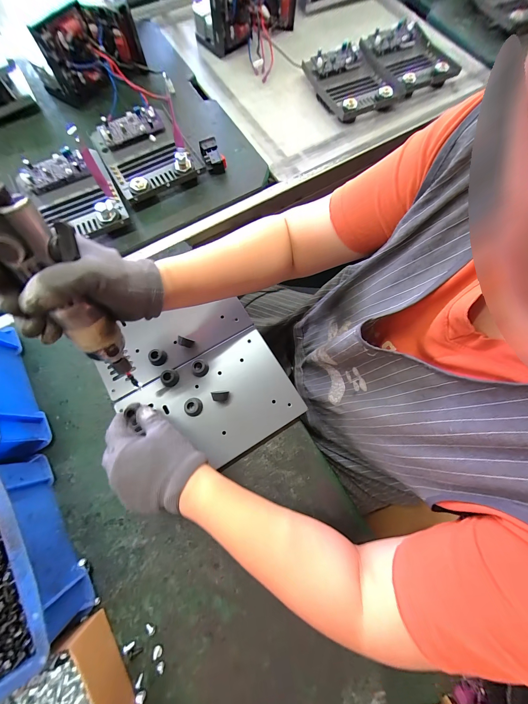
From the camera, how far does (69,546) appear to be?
1.065ft

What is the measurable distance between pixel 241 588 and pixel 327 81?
93.9 centimetres

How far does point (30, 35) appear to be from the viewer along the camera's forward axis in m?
0.417

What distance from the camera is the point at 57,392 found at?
378 mm

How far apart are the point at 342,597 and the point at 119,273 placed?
1.093 feet

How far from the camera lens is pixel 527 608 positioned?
0.148 metres

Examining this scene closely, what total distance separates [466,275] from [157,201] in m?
0.483

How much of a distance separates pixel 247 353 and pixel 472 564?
0.993ft

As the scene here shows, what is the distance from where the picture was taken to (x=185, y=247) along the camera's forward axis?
460mm

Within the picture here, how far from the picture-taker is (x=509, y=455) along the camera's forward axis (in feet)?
0.577

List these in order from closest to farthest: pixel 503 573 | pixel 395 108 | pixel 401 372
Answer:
pixel 503 573 < pixel 401 372 < pixel 395 108

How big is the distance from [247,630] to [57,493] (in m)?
0.292

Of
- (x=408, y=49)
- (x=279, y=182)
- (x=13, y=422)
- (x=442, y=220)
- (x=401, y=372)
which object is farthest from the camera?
(x=408, y=49)

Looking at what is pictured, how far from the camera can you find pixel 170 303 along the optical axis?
277mm

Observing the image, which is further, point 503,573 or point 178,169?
point 178,169

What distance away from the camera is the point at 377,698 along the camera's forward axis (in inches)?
11.34

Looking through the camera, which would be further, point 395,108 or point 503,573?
point 395,108

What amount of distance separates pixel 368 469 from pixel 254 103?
2.543 ft

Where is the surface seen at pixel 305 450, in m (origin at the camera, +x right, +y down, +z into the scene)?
(0.057, 0.136, 0.361)

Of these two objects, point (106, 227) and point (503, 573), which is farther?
point (106, 227)

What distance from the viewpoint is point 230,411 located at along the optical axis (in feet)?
1.183

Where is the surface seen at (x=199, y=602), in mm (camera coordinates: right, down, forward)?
(-78, 302, 312)

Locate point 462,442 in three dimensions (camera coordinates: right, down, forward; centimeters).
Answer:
(15.4, 7.0, 20.1)
